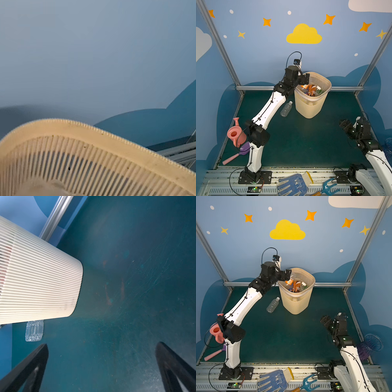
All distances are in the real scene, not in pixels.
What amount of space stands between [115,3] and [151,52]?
0.387 ft

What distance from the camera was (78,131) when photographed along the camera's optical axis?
274 mm

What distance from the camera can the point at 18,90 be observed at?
0.33 meters

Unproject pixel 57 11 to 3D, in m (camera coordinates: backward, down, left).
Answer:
(-0.290, -0.089, 0.047)

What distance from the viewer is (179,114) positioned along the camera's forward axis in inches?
23.77

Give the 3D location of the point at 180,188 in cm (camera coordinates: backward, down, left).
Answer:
(-27.7, 8.2, -7.5)

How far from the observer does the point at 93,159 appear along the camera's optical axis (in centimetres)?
28.1

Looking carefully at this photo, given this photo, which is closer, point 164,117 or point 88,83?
point 88,83

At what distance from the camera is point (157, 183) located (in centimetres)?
28.1

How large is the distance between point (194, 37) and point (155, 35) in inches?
3.39

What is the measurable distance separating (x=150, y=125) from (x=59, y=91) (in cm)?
25.9

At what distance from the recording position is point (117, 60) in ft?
1.30

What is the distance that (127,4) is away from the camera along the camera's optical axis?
34.2 cm

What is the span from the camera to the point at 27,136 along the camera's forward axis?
0.838ft

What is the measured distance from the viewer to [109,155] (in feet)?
0.92

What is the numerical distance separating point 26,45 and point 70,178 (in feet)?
0.49

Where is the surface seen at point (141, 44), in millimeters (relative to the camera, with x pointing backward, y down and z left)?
(-403, -70, -56)

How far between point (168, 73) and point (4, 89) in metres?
0.29

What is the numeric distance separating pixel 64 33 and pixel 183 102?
0.34 m
